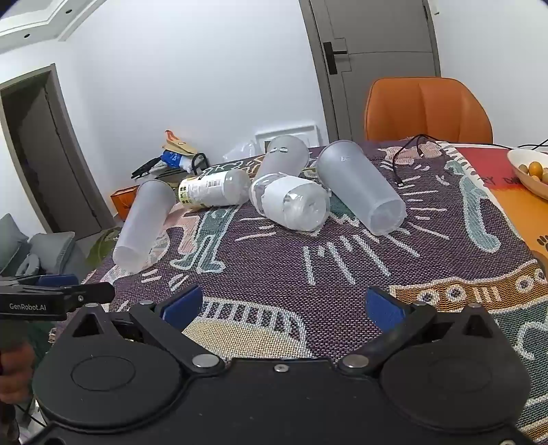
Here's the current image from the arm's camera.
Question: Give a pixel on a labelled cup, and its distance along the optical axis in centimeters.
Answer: (x=214, y=188), 41.9 centimeters

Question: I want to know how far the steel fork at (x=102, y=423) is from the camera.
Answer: Not found.

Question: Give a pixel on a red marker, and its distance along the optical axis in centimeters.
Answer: Not in the image.

